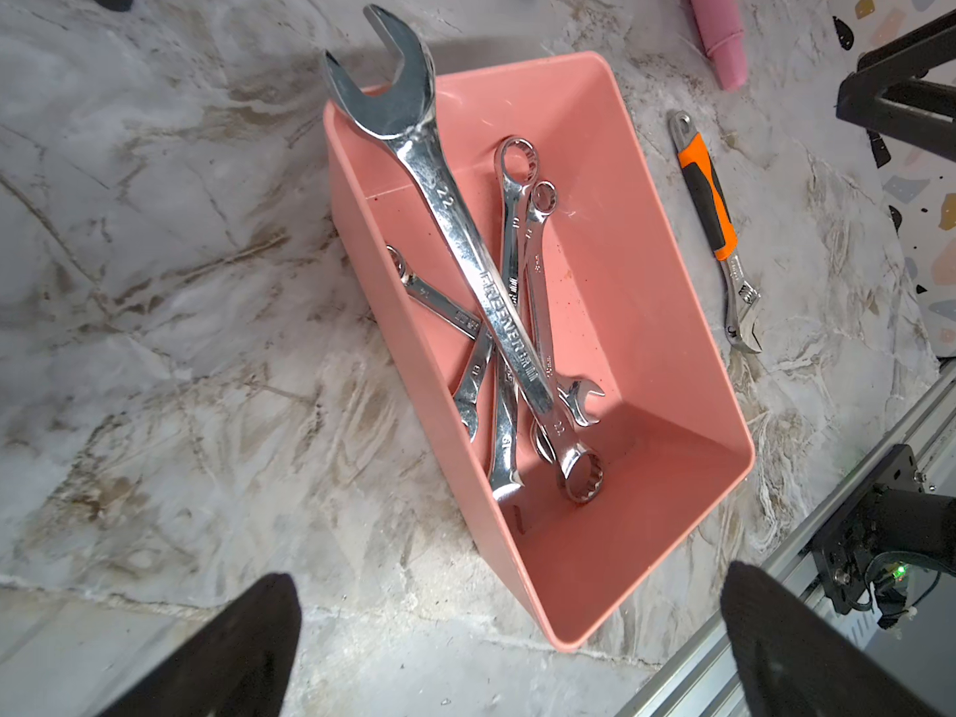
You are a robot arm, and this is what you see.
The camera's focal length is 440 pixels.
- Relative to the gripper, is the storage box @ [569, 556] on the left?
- no
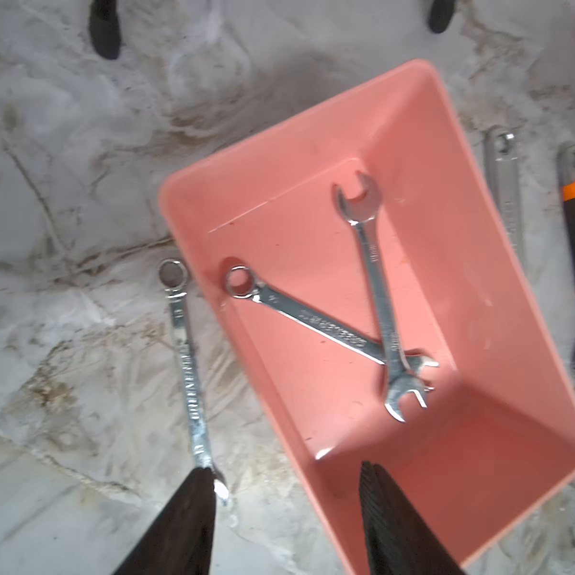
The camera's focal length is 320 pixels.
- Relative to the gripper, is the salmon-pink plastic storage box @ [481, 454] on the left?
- no
